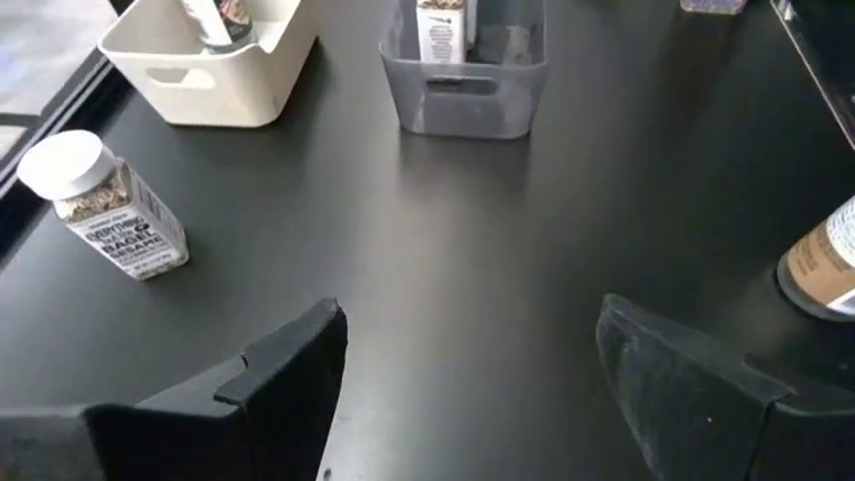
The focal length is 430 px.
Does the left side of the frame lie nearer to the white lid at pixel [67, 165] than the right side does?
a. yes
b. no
a
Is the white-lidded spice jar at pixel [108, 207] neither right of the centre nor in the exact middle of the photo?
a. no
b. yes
b
